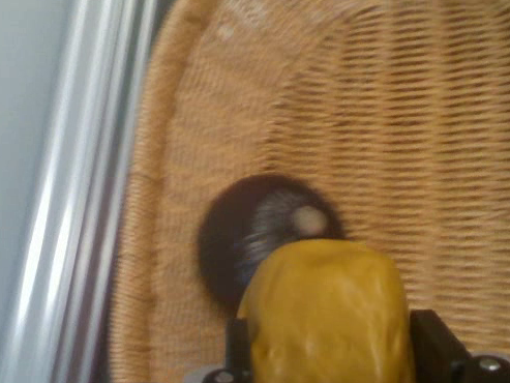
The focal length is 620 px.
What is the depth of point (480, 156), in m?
0.313
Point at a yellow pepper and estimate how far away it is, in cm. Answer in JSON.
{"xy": [324, 307], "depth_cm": 17.0}
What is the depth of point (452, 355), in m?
0.149
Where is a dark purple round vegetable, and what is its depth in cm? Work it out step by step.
Pixel: (264, 212)
Edges: (201, 270), (316, 192)
Apparent size = sqrt((316 - 201)**2 + (270 - 192)**2) = 139 px
Actual size ~ 6.9 cm
Depth = focal length * actual size / apparent size = 620 * 6.9 / 139 = 30.8 cm
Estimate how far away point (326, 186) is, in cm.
34.8
